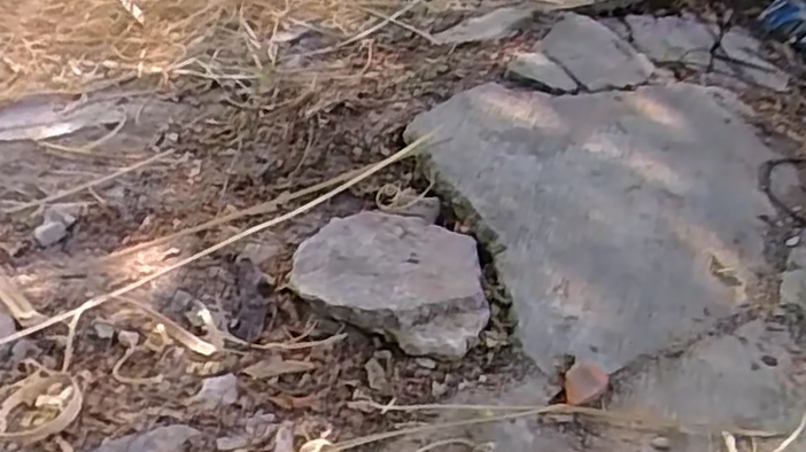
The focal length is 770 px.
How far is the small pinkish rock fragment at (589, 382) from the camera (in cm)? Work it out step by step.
Opposite edges: (564, 382), (608, 382)
True size ≈ 4.2 cm
Apparent size = 608 - 564 = 44 px
Depth = focal length · true size / apparent size = 770 · 4.2 / 44 = 73.5 cm
